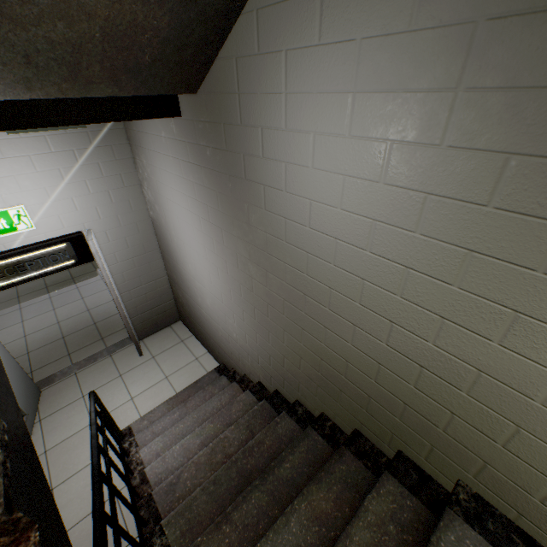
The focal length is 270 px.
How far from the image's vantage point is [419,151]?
1015mm

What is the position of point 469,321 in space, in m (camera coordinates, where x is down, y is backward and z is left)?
(0.20, -1.12, -0.80)

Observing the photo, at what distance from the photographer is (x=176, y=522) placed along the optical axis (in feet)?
6.21

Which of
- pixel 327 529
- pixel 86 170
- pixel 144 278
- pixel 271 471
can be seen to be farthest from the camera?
pixel 144 278

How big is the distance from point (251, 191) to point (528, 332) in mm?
1600

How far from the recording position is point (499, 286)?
3.24ft

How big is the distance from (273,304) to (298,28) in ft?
5.62

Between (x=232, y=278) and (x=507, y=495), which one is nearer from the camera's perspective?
(x=507, y=495)

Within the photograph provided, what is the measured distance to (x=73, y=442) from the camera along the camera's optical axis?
334 cm

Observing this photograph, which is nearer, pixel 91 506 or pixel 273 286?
pixel 273 286

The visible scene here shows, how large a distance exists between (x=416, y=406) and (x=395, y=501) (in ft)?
1.85

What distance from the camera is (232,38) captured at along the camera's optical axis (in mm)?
1486

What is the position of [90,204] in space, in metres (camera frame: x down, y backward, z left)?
(-0.85, -3.39, 2.27)

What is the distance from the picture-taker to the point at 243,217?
6.88ft

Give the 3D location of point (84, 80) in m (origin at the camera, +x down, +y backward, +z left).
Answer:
(-1.00, -1.42, 0.99)

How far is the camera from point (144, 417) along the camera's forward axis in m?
3.40

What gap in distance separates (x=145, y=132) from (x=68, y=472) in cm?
385

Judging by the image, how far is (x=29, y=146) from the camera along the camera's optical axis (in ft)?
9.29

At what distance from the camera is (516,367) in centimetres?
105

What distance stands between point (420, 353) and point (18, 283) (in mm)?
7988

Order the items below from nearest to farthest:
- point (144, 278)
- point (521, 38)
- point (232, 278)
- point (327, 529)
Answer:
point (521, 38), point (327, 529), point (232, 278), point (144, 278)

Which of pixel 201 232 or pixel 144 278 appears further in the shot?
pixel 144 278

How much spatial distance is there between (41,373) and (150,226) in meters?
2.82
